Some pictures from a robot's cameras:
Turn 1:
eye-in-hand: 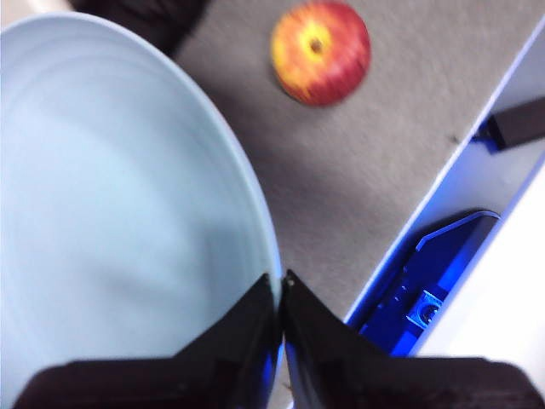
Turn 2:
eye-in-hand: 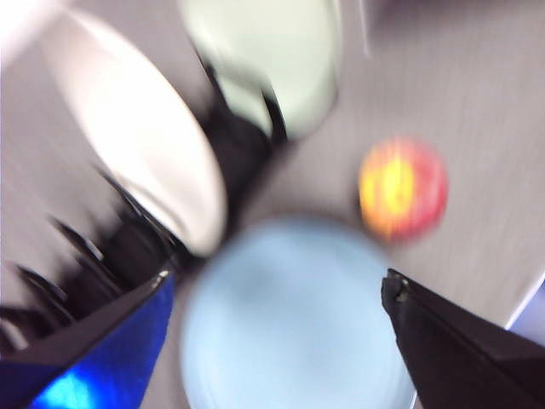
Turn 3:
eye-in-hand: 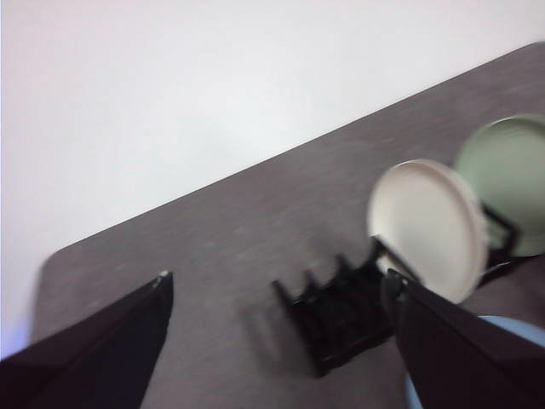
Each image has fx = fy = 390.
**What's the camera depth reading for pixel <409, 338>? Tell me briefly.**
Looking through the camera, pixel <409, 338> is about 112 mm away.

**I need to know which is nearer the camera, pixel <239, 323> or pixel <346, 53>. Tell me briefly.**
For pixel <239, 323> versus pixel <346, 53>, closer to the camera is pixel <239, 323>.

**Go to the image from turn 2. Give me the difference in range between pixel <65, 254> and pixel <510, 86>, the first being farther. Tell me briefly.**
Taking pixel <510, 86> as the reference, pixel <65, 254> is farther away by 90 mm.

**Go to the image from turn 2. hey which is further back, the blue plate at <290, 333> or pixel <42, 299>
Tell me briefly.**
Looking at the blue plate at <290, 333> and pixel <42, 299>, the one further back is pixel <42, 299>.

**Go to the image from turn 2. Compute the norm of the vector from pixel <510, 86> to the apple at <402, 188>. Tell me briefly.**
A straight line from pixel <510, 86> to the apple at <402, 188> would be 188 mm long.

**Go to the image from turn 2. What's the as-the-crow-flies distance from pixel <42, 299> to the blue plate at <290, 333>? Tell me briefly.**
The segment joining pixel <42, 299> and the blue plate at <290, 333> has a length of 273 mm.

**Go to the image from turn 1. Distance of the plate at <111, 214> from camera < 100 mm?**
no

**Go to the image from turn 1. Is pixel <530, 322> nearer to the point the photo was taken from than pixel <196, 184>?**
no

